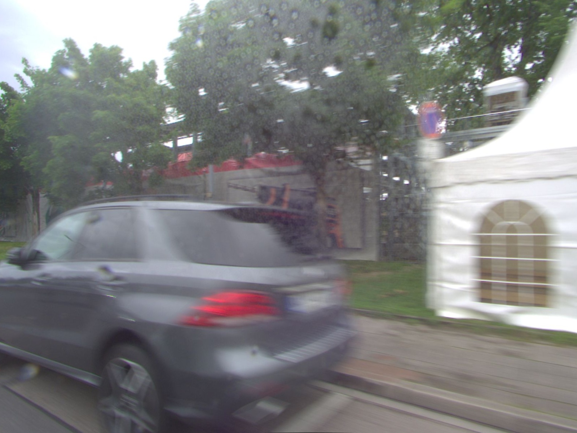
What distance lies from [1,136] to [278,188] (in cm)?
1519

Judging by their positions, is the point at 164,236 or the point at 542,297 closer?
the point at 164,236

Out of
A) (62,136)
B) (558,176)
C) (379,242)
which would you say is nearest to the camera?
(558,176)

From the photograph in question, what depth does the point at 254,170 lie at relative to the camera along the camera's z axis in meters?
14.2

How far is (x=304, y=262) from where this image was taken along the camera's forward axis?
8.76ft

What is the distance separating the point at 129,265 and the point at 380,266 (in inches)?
336

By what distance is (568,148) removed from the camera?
4.39m

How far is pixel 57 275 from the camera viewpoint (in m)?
3.01

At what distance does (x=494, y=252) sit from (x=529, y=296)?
310cm

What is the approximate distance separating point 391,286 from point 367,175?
4.85 m

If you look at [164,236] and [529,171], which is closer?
[164,236]

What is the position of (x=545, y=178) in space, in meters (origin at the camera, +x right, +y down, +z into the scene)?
(3.42, -0.48, 4.54)

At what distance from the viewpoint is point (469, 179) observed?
5.08 metres

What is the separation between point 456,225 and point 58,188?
13.9 metres

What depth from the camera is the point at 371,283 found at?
771 centimetres

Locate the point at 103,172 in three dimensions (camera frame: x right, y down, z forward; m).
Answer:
(-6.69, -1.54, 13.28)

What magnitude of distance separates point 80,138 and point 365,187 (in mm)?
10463

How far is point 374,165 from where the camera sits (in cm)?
1121

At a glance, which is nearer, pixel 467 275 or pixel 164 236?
pixel 164 236

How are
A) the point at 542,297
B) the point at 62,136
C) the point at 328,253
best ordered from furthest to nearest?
the point at 62,136, the point at 542,297, the point at 328,253

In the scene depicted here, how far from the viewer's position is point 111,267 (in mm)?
2662

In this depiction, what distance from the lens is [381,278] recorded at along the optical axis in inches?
328

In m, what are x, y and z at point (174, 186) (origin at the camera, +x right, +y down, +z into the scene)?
(-5.34, -1.35, 16.97)
